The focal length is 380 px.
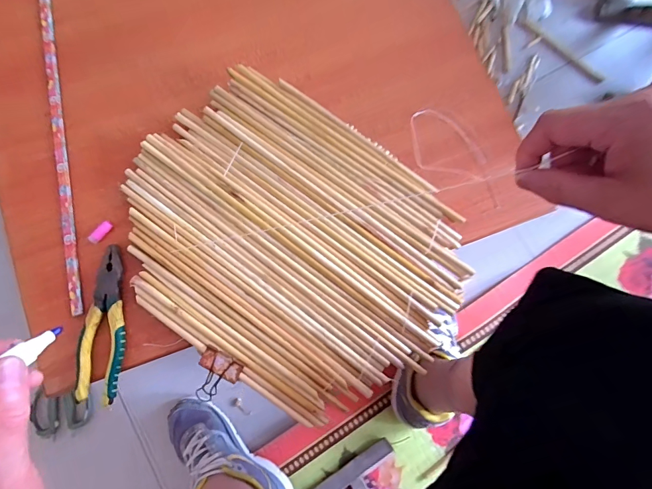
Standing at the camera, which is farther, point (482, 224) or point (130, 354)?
point (482, 224)

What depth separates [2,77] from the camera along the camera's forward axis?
488 millimetres

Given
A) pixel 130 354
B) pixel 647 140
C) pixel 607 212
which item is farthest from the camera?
pixel 130 354

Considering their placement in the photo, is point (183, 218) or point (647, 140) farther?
point (183, 218)

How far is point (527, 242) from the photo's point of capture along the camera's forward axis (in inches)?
30.11

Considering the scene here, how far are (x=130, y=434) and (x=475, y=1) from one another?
1109mm

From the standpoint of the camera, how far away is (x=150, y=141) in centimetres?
47.0

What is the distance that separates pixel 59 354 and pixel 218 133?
1.143ft

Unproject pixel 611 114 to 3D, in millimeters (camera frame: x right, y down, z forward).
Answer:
(150, -69, 216)

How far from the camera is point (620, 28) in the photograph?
2.851 feet

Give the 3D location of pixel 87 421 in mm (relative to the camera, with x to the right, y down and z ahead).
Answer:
(-423, 314, 633)

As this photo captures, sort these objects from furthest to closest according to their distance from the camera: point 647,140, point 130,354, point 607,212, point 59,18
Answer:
point 59,18 → point 130,354 → point 607,212 → point 647,140

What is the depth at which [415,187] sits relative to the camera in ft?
1.642

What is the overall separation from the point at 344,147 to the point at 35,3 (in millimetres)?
501

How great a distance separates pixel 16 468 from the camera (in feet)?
0.513

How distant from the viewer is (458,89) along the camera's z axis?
1.815 ft

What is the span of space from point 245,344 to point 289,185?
206 mm

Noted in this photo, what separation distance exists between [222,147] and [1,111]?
310 mm

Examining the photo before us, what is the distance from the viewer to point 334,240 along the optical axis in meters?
0.483

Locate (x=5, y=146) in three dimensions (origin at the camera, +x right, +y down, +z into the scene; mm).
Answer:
(-428, -130, 467)

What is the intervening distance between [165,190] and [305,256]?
19.8 centimetres

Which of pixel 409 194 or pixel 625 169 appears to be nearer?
pixel 625 169

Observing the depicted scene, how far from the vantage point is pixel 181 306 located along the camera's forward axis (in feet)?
1.461
